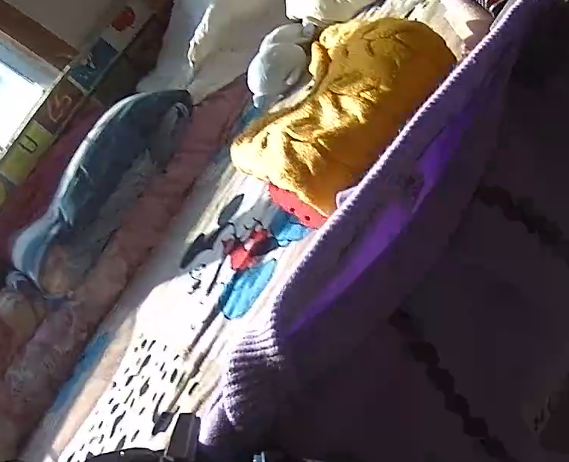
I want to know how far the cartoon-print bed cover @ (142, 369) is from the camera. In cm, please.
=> 63.3 centimeters
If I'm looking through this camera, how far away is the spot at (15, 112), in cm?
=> 147.4 centimeters
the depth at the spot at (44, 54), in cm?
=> 154.5 centimeters
